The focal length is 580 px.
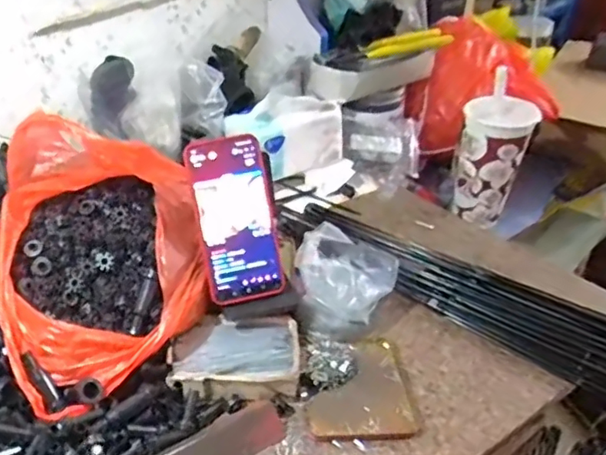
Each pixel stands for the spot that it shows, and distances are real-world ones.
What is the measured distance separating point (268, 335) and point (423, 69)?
1.821 ft

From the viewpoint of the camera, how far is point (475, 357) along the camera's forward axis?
621 mm

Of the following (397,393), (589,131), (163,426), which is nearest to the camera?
(163,426)

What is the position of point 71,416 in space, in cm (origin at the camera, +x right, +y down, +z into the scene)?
(-20.9, 17.2, 49.2)

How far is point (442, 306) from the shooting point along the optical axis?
668 millimetres

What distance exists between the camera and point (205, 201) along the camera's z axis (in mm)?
581

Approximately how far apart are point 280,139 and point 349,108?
0.18 metres

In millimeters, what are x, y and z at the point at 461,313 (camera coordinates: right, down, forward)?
(164, 94, 659)

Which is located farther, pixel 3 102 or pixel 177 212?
pixel 3 102

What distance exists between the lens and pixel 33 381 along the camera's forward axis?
50.7 centimetres

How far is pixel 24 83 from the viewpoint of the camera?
76.7 cm

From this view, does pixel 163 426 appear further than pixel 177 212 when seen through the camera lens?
No

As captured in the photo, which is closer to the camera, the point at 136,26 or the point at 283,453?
the point at 283,453

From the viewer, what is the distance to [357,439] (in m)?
0.53

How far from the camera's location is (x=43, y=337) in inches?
20.47

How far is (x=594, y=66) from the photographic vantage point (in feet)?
3.96

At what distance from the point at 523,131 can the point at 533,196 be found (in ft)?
1.61

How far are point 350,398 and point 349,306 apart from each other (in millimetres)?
94

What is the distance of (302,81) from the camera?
954 mm

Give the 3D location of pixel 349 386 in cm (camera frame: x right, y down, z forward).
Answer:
(4.4, 15.6, 57.9)

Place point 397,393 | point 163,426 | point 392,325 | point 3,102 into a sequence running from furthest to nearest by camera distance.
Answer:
point 3,102, point 392,325, point 397,393, point 163,426

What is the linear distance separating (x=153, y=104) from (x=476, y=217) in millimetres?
485

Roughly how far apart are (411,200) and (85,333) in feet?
1.65
